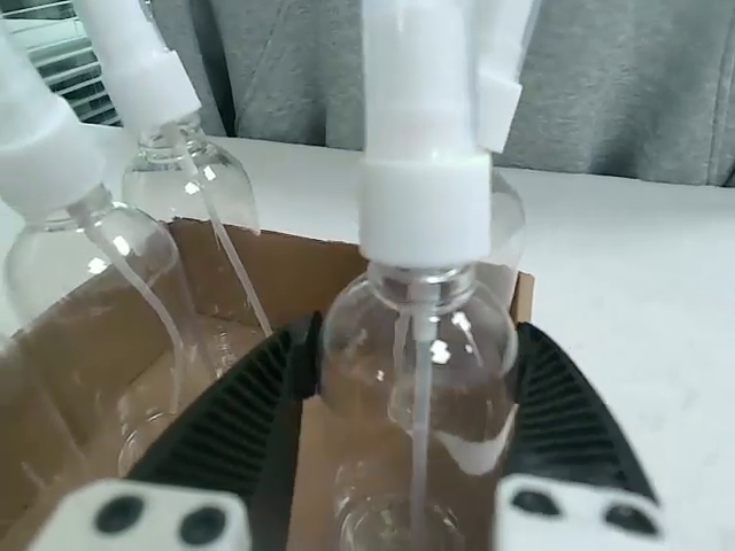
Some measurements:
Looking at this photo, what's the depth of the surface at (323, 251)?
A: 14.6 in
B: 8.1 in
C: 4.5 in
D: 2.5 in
B
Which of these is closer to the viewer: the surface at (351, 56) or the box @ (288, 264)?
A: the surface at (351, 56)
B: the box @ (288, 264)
B
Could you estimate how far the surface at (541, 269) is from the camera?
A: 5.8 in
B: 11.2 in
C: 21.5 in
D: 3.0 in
B
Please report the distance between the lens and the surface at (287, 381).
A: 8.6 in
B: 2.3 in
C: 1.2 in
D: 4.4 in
D
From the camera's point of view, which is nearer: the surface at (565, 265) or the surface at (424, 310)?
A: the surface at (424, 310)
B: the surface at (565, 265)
A
